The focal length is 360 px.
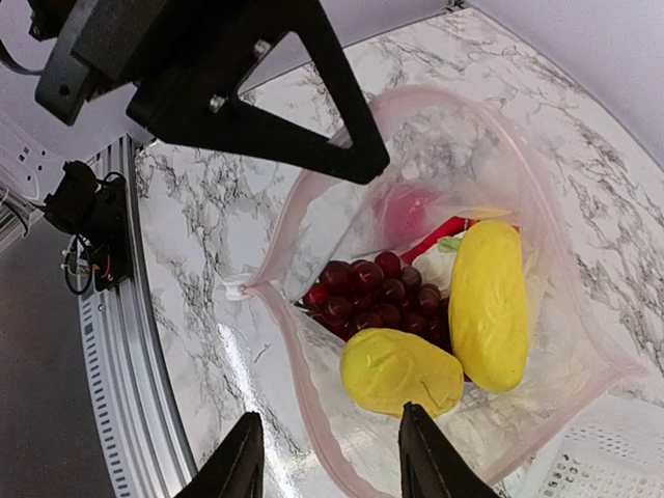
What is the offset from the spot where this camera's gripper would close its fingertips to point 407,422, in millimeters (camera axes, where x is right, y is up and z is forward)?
(21, 5, -8)

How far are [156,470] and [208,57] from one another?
1.391 feet

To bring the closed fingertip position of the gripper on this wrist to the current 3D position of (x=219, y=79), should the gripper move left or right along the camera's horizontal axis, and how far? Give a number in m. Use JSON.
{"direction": "left", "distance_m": 0.031}

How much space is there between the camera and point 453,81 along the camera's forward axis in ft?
1.554

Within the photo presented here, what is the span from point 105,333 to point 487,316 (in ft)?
1.510

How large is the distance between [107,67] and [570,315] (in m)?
0.405

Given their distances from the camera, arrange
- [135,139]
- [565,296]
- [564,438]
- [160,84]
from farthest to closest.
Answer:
[135,139]
[565,296]
[564,438]
[160,84]

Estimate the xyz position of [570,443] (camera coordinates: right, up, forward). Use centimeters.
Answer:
(23.9, -19.1, 25.2)

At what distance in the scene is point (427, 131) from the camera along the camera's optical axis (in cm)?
44.0

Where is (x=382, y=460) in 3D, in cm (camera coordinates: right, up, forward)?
(5.5, -19.8, 28.9)

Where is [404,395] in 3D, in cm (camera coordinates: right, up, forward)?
(4.0, -7.5, 16.5)

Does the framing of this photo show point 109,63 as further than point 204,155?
No

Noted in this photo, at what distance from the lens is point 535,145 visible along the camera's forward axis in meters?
0.398

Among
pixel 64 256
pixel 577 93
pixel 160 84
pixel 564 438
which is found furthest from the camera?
pixel 64 256

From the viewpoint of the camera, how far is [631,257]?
12.14 inches

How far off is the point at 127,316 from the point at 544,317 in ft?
1.637

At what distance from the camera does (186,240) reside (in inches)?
17.75

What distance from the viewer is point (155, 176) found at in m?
0.522

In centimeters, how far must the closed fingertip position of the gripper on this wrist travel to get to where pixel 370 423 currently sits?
24.2

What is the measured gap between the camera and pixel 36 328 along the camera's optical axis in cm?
45.4

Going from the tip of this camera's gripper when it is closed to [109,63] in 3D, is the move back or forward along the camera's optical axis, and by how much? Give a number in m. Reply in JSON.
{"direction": "back", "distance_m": 0.029}

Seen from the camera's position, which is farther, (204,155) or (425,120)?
(204,155)

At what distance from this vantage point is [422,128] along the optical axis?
0.445 meters

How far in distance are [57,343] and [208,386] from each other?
11.44 inches

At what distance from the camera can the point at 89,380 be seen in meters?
0.393

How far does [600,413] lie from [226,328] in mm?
413

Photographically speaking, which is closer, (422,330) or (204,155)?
(422,330)
